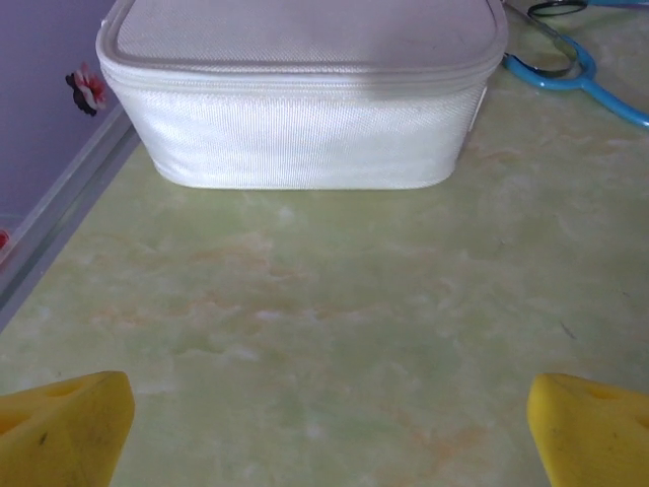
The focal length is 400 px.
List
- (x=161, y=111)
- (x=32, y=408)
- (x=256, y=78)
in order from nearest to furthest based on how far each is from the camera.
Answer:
(x=32, y=408), (x=256, y=78), (x=161, y=111)

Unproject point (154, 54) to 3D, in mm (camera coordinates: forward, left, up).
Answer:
(204, 88, 98)

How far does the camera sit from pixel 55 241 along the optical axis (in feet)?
0.91

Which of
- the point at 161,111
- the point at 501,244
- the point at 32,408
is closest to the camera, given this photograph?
the point at 32,408

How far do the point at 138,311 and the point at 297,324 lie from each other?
0.09m

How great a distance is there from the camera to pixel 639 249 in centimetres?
24.0

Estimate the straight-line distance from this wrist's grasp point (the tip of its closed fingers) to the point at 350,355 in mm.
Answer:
122

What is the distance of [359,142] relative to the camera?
0.23 metres

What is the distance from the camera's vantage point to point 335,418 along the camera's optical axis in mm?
197

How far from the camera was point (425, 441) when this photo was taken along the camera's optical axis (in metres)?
0.19

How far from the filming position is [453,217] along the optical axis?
25.6cm

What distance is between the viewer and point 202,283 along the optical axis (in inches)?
9.34

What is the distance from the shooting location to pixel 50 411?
70 millimetres

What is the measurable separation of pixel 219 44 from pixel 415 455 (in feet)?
0.74

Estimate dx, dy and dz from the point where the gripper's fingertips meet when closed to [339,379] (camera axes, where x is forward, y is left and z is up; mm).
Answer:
(111, -7, -41)

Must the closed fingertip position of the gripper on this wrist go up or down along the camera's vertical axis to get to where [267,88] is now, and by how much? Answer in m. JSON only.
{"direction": "up", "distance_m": 0.108}

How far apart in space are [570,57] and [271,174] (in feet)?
0.91

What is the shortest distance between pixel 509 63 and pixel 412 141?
0.552ft

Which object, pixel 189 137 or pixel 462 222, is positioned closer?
pixel 189 137

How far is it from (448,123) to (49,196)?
0.30 meters

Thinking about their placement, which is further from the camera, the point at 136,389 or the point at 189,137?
the point at 189,137

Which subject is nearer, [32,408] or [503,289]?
[32,408]

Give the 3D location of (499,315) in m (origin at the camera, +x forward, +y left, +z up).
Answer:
(0.222, -0.098, -0.040)

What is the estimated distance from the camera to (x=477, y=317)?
0.727 ft

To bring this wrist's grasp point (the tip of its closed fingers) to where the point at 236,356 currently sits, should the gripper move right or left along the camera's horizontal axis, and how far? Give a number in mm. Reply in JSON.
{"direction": "left", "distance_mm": 48}

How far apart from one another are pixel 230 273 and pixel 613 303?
0.22 meters

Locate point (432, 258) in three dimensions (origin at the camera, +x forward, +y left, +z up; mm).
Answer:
(242, -65, -9)
